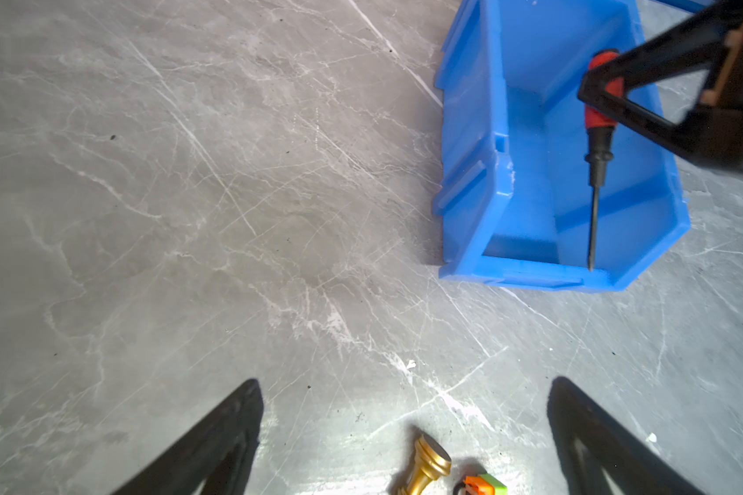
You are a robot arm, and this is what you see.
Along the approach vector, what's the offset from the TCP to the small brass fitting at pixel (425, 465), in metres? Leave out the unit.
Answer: 0.049
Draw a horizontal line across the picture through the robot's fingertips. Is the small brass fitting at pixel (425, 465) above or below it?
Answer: below
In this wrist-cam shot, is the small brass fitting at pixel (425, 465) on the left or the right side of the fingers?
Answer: right
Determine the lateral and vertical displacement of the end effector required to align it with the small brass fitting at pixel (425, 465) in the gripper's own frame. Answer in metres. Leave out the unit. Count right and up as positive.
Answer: [0.012, -0.137]
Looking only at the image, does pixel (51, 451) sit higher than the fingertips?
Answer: no
